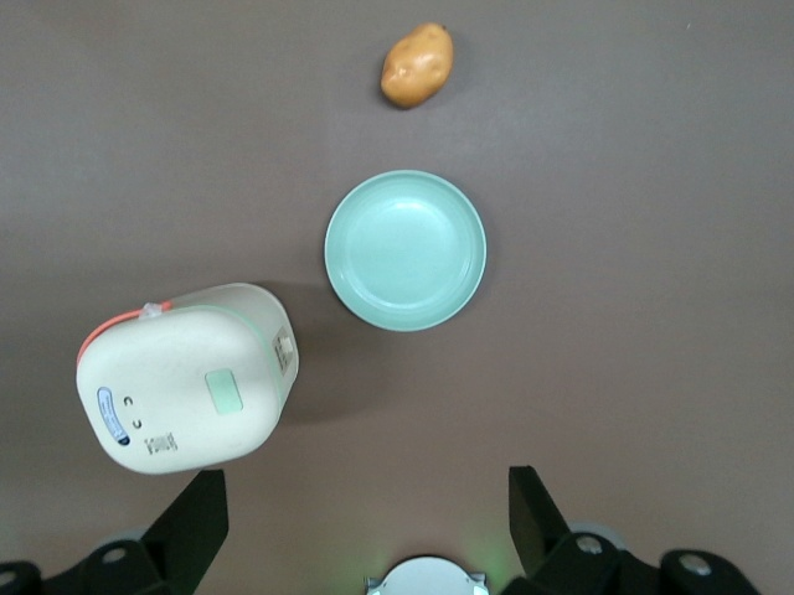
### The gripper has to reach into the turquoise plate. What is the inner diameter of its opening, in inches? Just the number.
7.3

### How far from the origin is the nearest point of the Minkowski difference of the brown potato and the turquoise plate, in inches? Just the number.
2.7

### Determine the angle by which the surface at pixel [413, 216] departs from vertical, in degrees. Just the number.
89

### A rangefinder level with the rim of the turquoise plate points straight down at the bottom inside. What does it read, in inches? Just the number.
0.6

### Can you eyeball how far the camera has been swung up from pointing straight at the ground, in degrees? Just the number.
14

